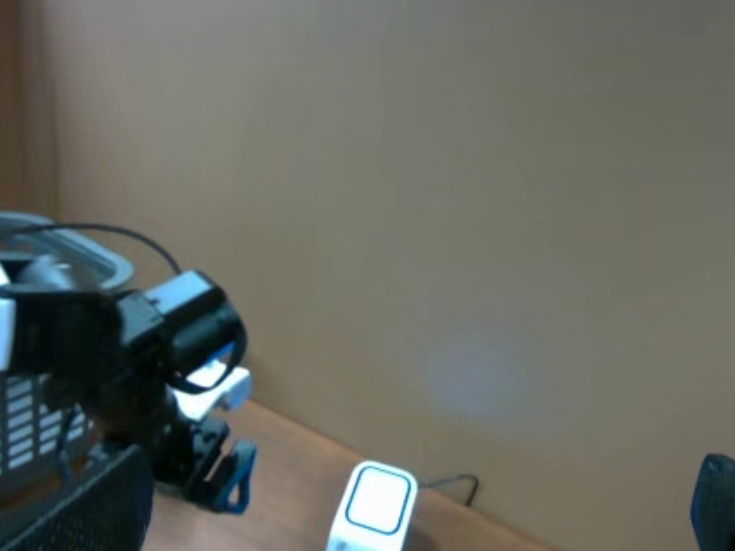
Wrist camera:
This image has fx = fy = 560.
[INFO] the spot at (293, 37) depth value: 73 cm
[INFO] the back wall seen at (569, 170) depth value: 61 cm
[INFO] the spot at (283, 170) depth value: 80 cm
